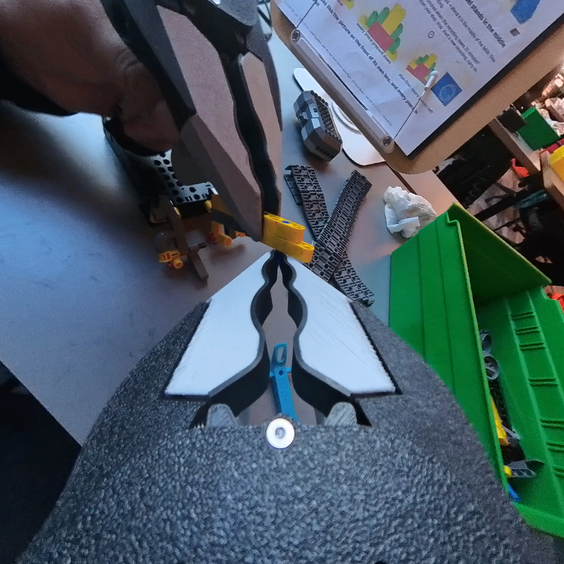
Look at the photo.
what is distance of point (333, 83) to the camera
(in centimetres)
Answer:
33.1 cm
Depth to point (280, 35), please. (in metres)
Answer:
0.345 m
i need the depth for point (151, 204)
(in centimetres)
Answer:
18.4 cm
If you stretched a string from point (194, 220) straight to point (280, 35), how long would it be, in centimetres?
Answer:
33.1 cm
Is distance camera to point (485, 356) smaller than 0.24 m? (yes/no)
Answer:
No
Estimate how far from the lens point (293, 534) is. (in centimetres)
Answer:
3.9 cm
